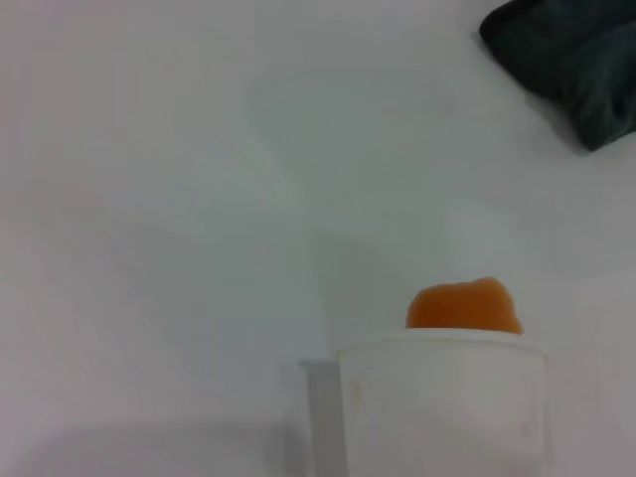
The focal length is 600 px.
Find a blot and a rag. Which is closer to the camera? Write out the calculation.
Blot: at (463, 306), depth ≈ 25.8 cm
Rag: at (571, 60), depth ≈ 29.9 cm
Compare the depths: 25.8 < 29.9
Answer: blot
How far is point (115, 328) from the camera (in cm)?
25.1
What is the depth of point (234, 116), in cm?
30.1
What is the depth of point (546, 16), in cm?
32.1
